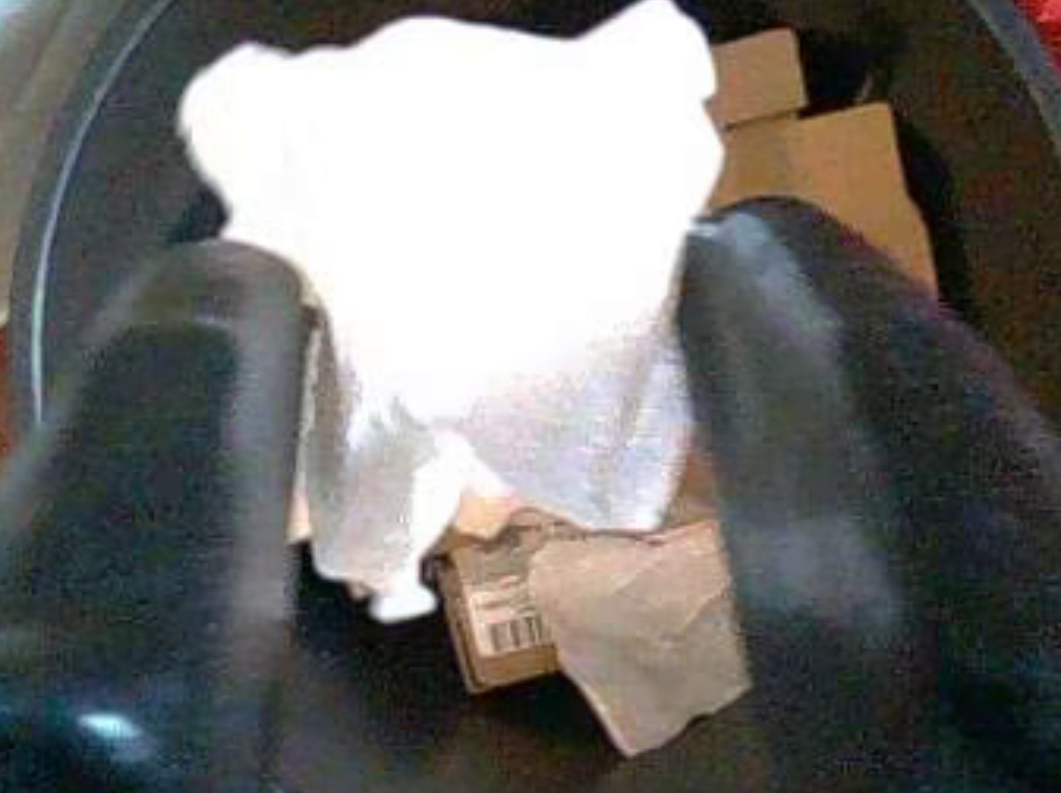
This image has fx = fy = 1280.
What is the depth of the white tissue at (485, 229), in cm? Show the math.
Real size ≈ 4.3 cm
Edge pixels: (422, 17), (573, 521)
Size in the image = √((573 − 422)² + (521 − 17)²) = 526 px
Depth = focal length × real size ÷ size in the image = 1280 × 4.3 ÷ 526 = 10.5 cm
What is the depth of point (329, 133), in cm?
9.8
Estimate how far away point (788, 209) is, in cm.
8.9
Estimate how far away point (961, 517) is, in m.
0.061
